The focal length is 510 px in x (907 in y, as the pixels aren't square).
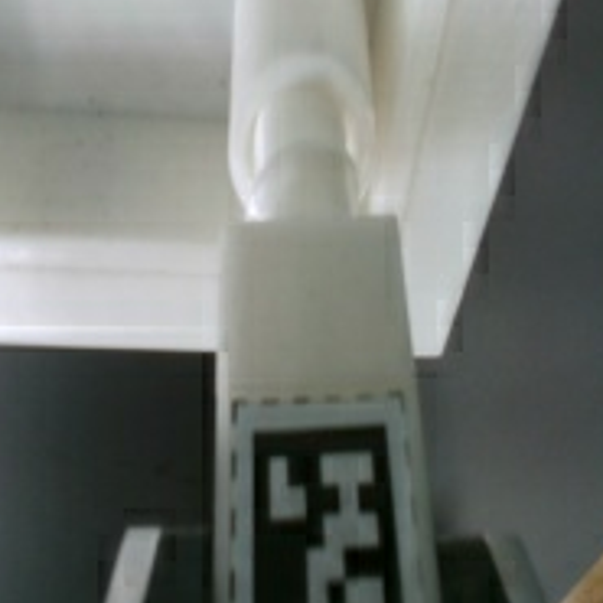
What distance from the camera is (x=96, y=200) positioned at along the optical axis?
13.2 cm

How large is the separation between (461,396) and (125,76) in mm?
161

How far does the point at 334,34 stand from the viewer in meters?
0.110

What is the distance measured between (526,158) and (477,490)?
14.2cm

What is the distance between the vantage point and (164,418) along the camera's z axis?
0.232m

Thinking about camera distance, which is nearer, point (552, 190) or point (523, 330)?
point (552, 190)

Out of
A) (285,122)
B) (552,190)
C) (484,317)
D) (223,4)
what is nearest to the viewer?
(285,122)

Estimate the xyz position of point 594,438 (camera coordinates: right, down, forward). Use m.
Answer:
(0.140, 0.037, 0.252)

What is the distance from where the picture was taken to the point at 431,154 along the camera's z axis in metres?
0.116

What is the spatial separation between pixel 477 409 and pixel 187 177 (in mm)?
155

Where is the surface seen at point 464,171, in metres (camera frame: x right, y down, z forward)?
(0.037, -0.017, 0.119)

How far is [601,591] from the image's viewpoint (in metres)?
2.233

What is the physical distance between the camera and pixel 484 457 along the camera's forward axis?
25.8 centimetres

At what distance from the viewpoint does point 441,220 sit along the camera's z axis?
12.6cm

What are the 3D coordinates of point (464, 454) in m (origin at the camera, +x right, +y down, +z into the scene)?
(0.080, 0.042, 0.256)

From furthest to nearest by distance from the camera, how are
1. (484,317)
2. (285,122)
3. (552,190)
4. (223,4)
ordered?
(484,317) > (552,190) > (223,4) > (285,122)

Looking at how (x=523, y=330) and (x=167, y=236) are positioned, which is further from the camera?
(x=523, y=330)

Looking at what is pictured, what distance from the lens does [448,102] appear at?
11.0 centimetres

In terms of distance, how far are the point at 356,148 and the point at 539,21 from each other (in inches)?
1.49

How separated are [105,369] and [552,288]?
0.176 m

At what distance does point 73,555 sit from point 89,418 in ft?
0.338

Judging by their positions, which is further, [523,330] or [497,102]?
[523,330]

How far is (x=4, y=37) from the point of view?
129 mm
